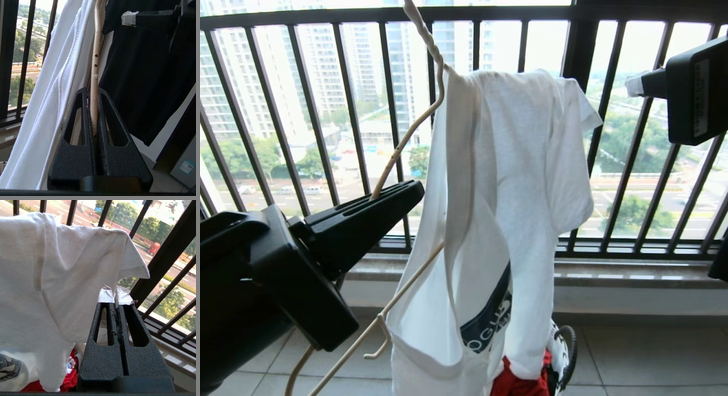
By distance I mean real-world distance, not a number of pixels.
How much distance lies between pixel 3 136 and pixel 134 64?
2.521 ft

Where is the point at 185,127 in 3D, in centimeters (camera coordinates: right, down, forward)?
(66.9, 22.9, 145.5)

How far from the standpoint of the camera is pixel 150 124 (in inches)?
33.36

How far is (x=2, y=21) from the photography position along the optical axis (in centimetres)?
76.3

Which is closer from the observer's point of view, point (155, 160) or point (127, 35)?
point (127, 35)

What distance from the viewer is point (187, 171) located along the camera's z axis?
1397mm

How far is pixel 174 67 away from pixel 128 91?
0.659 ft

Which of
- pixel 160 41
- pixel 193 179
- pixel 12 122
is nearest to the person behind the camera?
pixel 160 41

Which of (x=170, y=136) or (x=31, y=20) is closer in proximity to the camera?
(x=31, y=20)

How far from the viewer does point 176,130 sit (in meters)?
1.408

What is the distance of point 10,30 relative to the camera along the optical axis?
796 mm

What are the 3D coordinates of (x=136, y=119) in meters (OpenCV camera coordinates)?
(0.173, 0.097, 0.842)

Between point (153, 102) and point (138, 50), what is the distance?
9.14 inches

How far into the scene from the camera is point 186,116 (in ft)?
4.652

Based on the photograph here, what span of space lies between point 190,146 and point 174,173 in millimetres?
260

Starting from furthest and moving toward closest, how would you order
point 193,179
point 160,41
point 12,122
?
point 193,179 → point 12,122 → point 160,41

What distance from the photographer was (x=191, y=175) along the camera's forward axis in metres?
1.384

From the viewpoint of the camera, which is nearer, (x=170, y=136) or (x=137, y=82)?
(x=137, y=82)

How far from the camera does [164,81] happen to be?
30.01 inches

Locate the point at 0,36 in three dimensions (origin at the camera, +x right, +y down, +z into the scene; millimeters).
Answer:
(-457, -291, 774)

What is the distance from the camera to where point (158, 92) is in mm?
784

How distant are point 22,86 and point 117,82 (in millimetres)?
533
